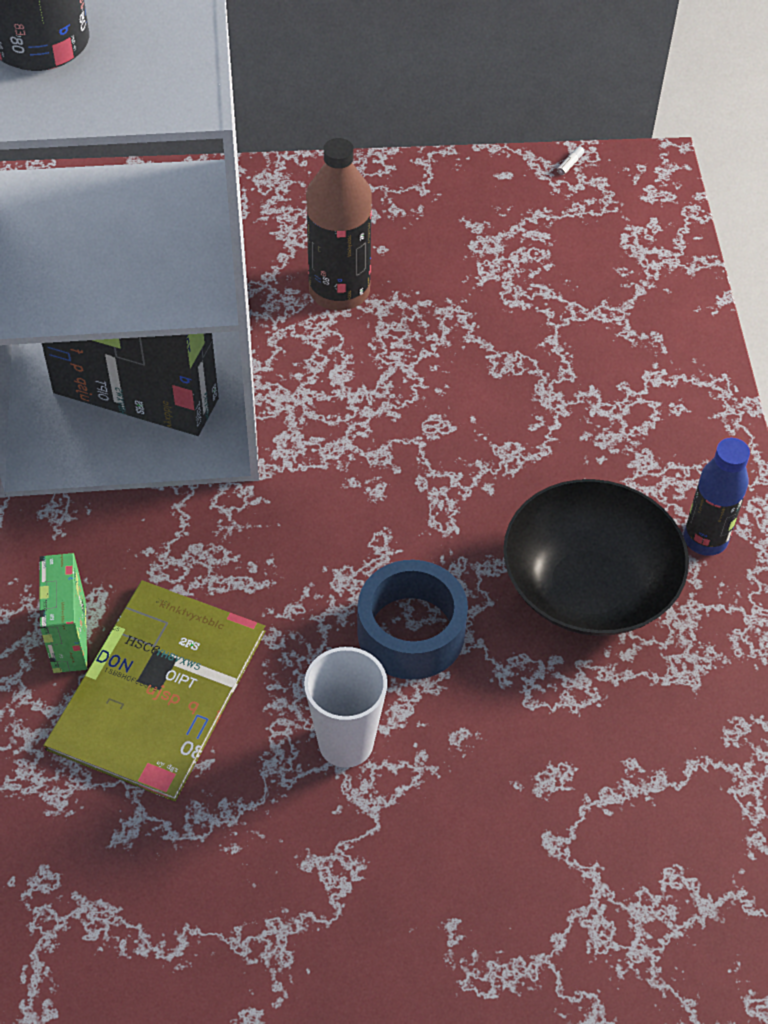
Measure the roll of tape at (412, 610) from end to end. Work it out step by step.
Actual size ≈ 11.1 cm
Endpoints: (410, 679), (414, 560)
Apparent size = √((414 − 410)² + (679 − 560)²) = 119 px
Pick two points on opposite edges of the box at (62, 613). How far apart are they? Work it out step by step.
Actual size ≈ 10.9 cm
Endpoints: (61, 554), (64, 671)
Apparent size = √((64 − 61)² + (671 − 554)²) = 117 px
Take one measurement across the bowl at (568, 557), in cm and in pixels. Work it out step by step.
Actual size ≈ 17.1 cm
Endpoints: (504, 557), (688, 557)
Apparent size = 688 − 504 = 184 px
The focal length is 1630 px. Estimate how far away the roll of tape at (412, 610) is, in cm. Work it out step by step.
Distance = focal length × actual size ÷ apparent size = 1630 × 11.1 ÷ 119 = 152.0 cm
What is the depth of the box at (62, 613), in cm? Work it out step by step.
Distance = focal length × actual size ÷ apparent size = 1630 × 10.9 ÷ 117 = 151.9 cm
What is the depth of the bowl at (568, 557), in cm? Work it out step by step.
Distance = focal length × actual size ÷ apparent size = 1630 × 17.1 ÷ 184 = 151.5 cm
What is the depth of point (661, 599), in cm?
151.5
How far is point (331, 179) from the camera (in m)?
1.624
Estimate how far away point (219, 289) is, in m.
1.456
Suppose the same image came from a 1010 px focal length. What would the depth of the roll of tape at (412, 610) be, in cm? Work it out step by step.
Distance = focal length × actual size ÷ apparent size = 1010 × 11.1 ÷ 119 = 94.2 cm
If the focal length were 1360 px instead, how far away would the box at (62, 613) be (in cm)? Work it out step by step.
Distance = focal length × actual size ÷ apparent size = 1360 × 10.9 ÷ 117 = 126.7 cm
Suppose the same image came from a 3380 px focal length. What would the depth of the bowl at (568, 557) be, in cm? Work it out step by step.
Distance = focal length × actual size ÷ apparent size = 3380 × 17.1 ÷ 184 = 314.1 cm
